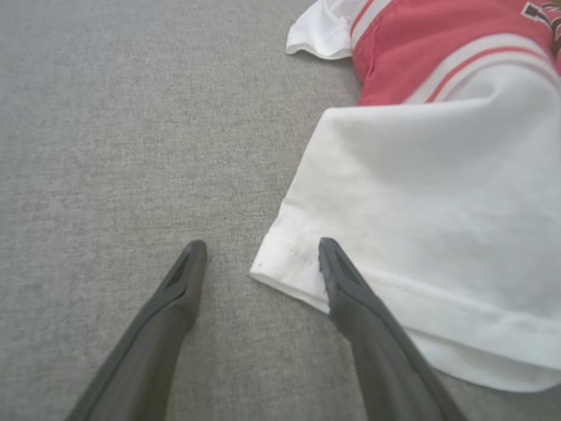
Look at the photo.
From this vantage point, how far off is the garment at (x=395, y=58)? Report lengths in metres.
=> about 0.131 m
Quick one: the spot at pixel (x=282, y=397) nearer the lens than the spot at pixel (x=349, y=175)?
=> yes
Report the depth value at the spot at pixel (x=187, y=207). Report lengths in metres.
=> about 0.108 m
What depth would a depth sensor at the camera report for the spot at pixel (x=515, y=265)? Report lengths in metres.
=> about 0.094 m
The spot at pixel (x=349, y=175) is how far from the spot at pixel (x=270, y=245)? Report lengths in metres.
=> about 0.041 m
